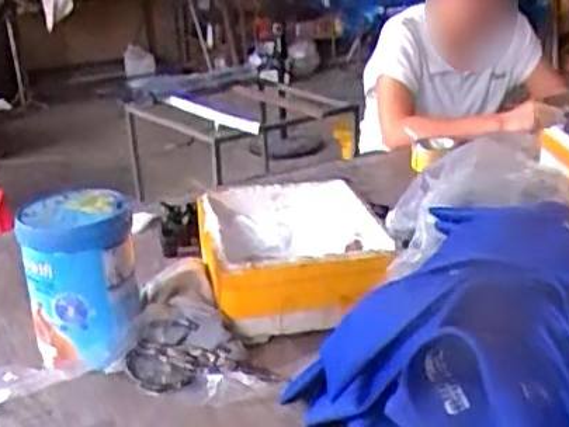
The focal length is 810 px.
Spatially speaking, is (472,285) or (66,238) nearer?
(472,285)

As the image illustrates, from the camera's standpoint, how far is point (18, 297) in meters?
1.204

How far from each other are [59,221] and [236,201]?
14.05 inches

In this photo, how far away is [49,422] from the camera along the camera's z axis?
0.889 metres

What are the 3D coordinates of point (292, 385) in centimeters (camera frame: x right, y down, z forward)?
(0.9, 18.8, 88.8)

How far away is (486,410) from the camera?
0.701m

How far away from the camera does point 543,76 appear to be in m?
1.689

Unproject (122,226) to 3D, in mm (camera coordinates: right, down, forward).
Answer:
(-189, 16, 962)

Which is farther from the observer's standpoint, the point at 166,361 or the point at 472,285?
the point at 166,361

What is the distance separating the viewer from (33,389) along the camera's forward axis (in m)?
0.915

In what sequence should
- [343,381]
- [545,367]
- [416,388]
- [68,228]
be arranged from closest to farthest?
1. [545,367]
2. [416,388]
3. [343,381]
4. [68,228]

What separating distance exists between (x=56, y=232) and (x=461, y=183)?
0.540 meters

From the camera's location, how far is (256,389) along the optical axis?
90.5 cm

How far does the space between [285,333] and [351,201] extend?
240mm

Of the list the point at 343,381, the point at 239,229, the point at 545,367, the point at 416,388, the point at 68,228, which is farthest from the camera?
the point at 239,229

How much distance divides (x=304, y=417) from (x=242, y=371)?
10.0 cm

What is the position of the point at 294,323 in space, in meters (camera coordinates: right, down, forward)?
(0.012, 0.136, 1.002)

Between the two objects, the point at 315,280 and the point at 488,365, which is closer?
the point at 488,365

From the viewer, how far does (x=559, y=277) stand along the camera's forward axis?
0.663 m

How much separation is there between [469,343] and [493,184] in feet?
1.430

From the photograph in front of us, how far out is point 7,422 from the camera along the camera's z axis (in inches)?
34.20

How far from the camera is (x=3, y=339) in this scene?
1043 mm

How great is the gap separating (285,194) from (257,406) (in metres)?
0.388
